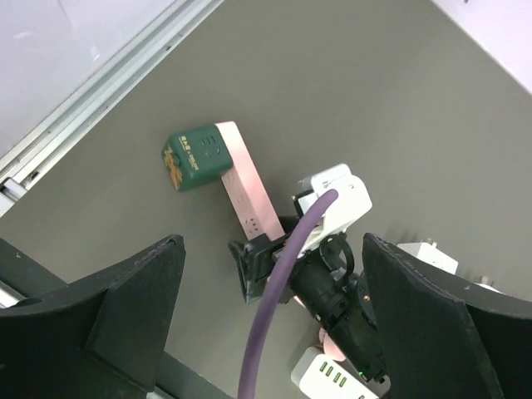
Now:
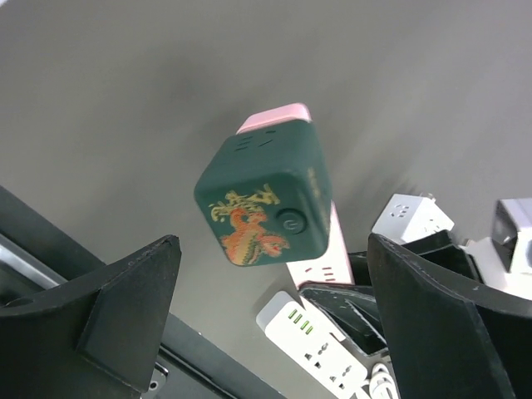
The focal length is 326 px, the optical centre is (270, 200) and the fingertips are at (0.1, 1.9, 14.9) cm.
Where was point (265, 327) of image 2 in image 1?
[299, 382]
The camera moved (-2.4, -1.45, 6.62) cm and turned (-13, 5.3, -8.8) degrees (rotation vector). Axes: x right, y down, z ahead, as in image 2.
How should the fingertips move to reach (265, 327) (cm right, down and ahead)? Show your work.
Same point in image 1: (299, 382)
Lens distortion: small
With the camera's turn undone = (299, 382) rotated by (13, -5.3, 8.8) degrees = (247, 295)
Parallax in y = 295 - 327 = -32 px
Pixels from centre = 295 - 200 = 95 px
Depth = (focal length * move down - pixels from centre * move ahead) / parallax = (326 * (-1.45) - 95 * 6.62) / (-32) = (-472.7 - 628.9) / (-32) = -1101.6 / (-32) = 34.4 cm
Right of the camera ~ -0.5 cm
Down from the camera ~ 13.6 cm
From the fingertips = (right, down, depth) - fingertips = (-0.5, 13.6, 34.4) - (0.1, 1.9, 14.9) = (-0.6, 11.7, 19.5) cm
Would the fingertips close on that exact spot? no
